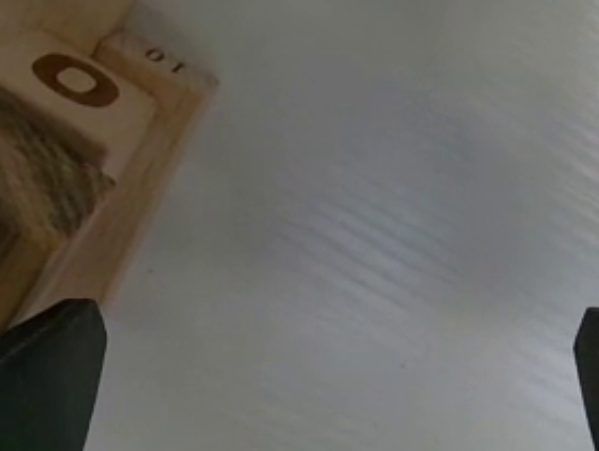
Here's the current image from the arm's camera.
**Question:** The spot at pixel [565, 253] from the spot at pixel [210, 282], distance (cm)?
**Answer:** Just about 9cm.

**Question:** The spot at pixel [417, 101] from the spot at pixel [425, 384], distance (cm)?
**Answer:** Just about 7cm.

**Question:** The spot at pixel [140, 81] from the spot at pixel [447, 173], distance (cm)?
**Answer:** Just about 7cm.

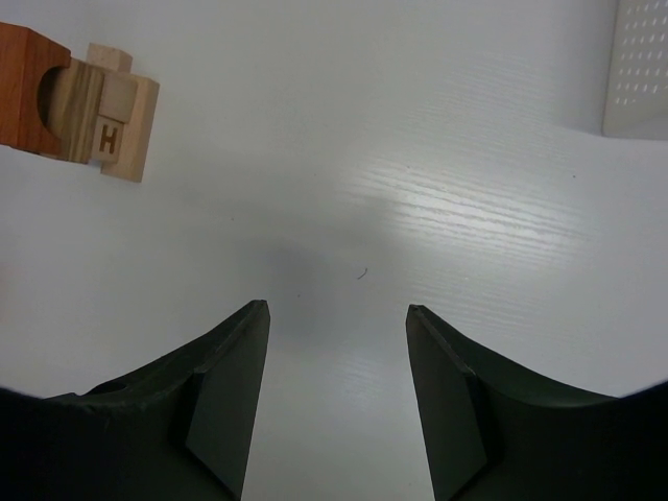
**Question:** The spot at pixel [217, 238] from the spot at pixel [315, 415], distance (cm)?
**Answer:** Just about 15cm.

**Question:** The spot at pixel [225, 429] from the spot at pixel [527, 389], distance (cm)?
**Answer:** Just about 7cm.

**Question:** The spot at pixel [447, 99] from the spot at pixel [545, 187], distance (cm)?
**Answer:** Just about 9cm.

